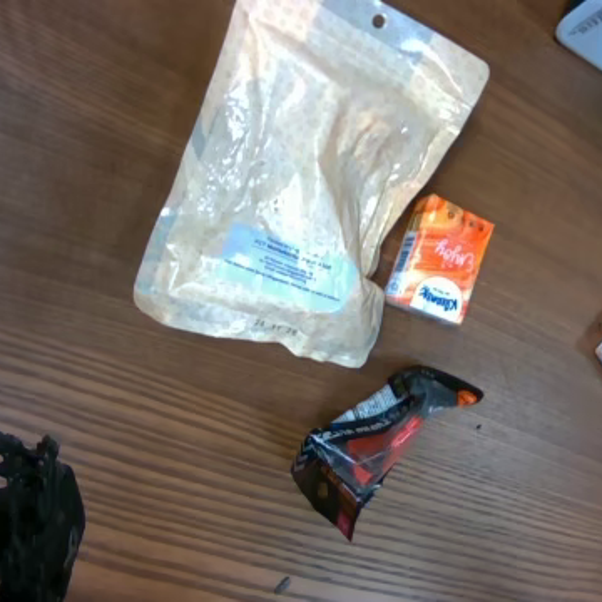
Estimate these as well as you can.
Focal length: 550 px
In the wrist camera view, aligning the jaws with the white packet at pixel (343, 91) takes a move of 9 mm to the left and 43 mm up.
The approach depth from the fingertips to the white packet at pixel (343, 91) is about 276 mm.
